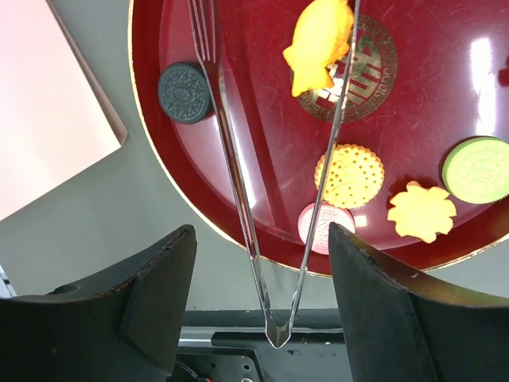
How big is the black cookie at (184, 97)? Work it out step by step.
Actual size ≈ 4.5 cm
Endpoints: (177, 62), (190, 124)
Apparent size = √((190 - 177)² + (124 - 62)²) = 63 px
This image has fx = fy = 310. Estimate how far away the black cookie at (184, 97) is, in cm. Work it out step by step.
Distance = focal length × actual size / apparent size = 310 × 4.5 / 63 = 22.1 cm
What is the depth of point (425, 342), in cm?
6.0
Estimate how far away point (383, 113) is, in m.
0.213
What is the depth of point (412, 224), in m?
0.219
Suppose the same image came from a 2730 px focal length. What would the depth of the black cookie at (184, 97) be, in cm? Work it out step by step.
Distance = focal length × actual size / apparent size = 2730 × 4.5 / 63 = 195.0 cm
